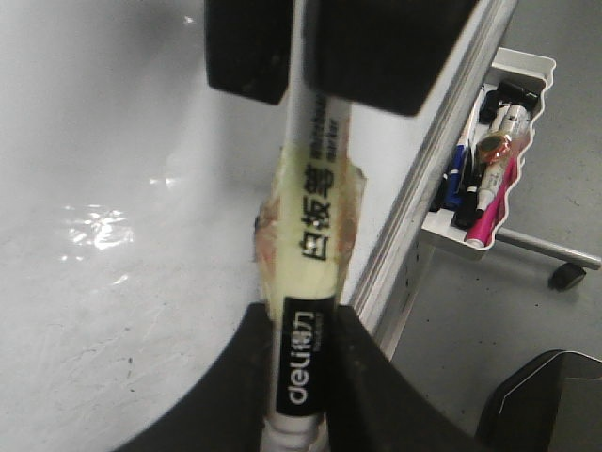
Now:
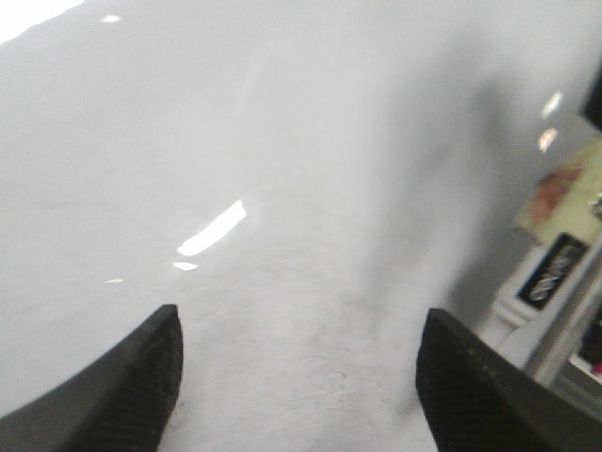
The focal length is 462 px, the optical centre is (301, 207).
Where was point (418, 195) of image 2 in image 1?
[181, 118]
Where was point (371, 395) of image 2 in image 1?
[166, 377]
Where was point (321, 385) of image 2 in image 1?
[89, 391]
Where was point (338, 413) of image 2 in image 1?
[122, 414]
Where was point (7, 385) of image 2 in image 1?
out of view
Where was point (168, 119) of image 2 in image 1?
out of view
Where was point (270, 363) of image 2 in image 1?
[2, 389]
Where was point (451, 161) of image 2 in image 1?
hidden
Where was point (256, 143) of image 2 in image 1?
out of view
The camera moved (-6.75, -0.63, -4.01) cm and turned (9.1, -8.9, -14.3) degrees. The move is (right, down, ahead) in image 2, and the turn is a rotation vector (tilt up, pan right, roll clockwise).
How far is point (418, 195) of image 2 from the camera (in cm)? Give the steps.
In image 1: (181, 118)
Lens distortion: small
Corrected for the turn = (181, 118) rotated by (-9.1, 8.9, 14.3) degrees = (272, 176)
Shift in x = 272 − 418 = -146 px
Pixels from centre = 272 − 301 = -29 px
Depth = (focal length × move right − pixels from centre × move ahead) ÷ shift = (462 × (-6.75) − (-29) × (-4.01)) ÷ (-146) = (-3118.5 − 116.29) ÷ (-146) = -3234.79 ÷ (-146) = 22.2 cm
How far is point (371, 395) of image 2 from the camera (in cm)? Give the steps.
In image 1: (166, 377)
Lens distortion: small
Corrected for the turn = (166, 377) rotated by (-9.1, 8.9, 14.3) degrees = (187, 424)
Shift in x = 187 − 371 = -184 px
Pixels from centre = 187 − 301 = -114 px
Depth = (focal length × move right − pixels from centre × move ahead) ÷ shift = (462 × (-6.75) − (-114) × (-4.01)) ÷ (-184) = (-3118.5 − 457.14) ÷ (-184) = -3575.64 ÷ (-184) = 19.4 cm
